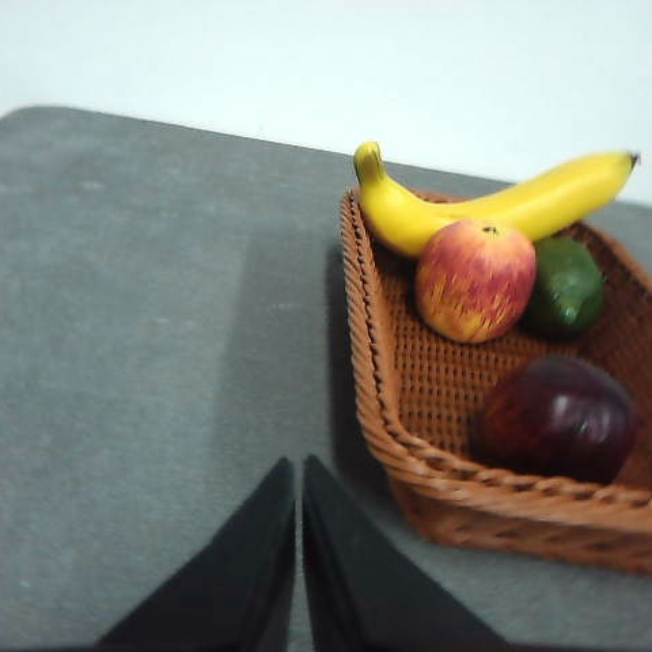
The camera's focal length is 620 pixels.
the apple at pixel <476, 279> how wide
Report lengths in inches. about 2.7 in
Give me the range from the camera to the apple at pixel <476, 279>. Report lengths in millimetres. about 350 mm
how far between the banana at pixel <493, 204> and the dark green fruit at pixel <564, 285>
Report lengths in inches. about 3.0 in
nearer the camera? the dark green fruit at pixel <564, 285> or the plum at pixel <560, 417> the plum
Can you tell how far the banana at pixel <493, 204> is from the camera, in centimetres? about 41.9 cm
